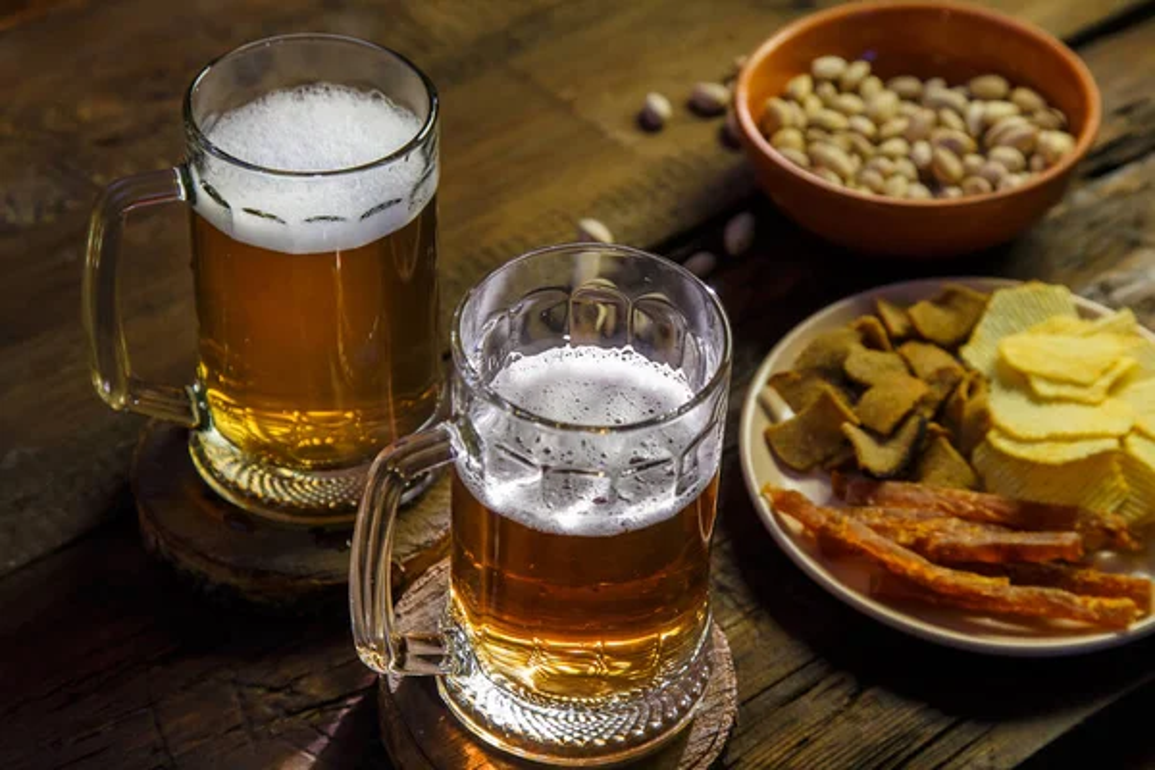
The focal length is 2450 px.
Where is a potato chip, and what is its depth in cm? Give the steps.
Location: (1053, 480)
Edge pixels: (975, 468), (1129, 489)
Size in the image = √((1129 − 975)² + (489 − 468)²) = 155 px
Real size ≈ 5.5 cm
Depth = focal length × real size / size in the image = 2450 × 5.5 / 155 = 86.9 cm
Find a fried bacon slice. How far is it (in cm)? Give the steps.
Location: (948, 576)
Edge pixels: (763, 491), (1125, 626)
Size in the image = √((1125 − 763)² + (626 − 491)²) = 386 px
Real size ≈ 13.1 cm
Depth = focal length × real size / size in the image = 2450 × 13.1 / 386 = 83.1 cm
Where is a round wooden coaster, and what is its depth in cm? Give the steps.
Location: (260, 541)
Edge pixels: (137, 507), (426, 568)
Size in the image = √((426 − 137)² + (568 − 507)²) = 295 px
Real size ≈ 10.2 cm
Depth = focal length × real size / size in the image = 2450 × 10.2 / 295 = 84.7 cm
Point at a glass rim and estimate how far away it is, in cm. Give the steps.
Location: (574, 426)
Edge pixels: (451, 343), (732, 345)
Size in the image = √((732 − 451)² + (345 − 343)²) = 281 px
Real size ≈ 8.1 cm
Depth = focal length × real size / size in the image = 2450 × 8.1 / 281 = 70.6 cm
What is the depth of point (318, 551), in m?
0.842
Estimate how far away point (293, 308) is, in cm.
79.7
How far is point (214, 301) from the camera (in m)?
0.811
